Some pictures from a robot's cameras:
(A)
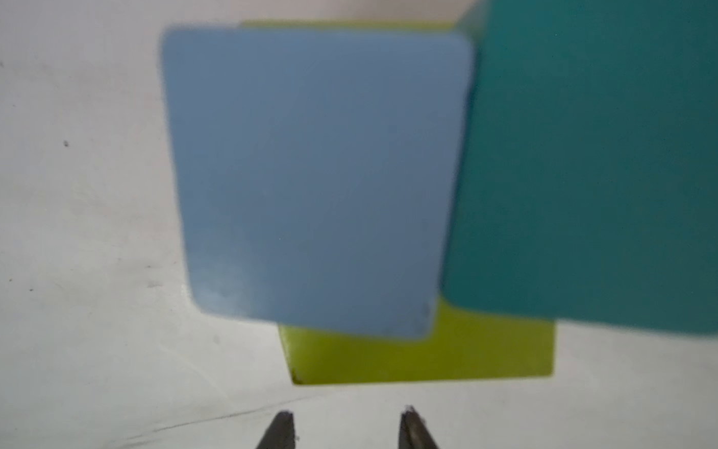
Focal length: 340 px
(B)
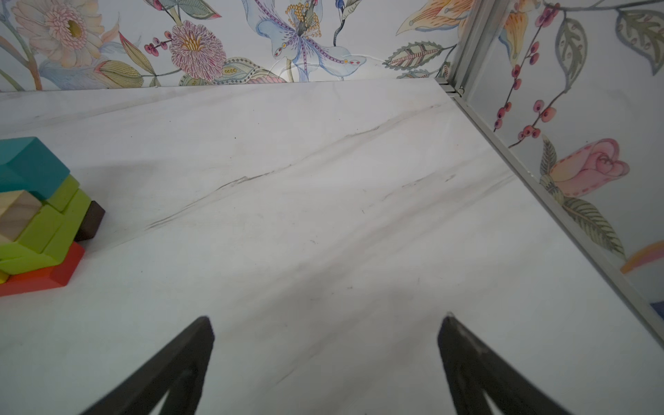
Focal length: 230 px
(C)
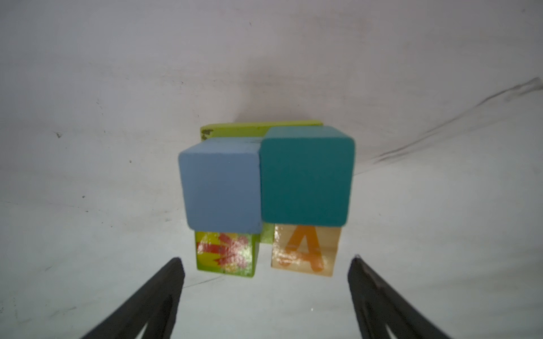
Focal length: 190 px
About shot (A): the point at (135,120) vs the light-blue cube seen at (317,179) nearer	the light-blue cube seen at (317,179)
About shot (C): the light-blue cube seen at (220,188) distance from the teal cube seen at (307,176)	3.1 cm
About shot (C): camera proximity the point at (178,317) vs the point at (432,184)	the point at (432,184)
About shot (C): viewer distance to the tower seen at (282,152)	6.2 cm
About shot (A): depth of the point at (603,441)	13.8 cm
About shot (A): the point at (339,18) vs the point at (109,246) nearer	the point at (339,18)
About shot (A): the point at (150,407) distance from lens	15.6 cm
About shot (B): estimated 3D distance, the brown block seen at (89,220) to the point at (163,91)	25.4 cm
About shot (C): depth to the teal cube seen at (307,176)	6.3 cm
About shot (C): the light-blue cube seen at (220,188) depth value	6.8 cm
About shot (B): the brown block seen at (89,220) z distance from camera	19.6 cm
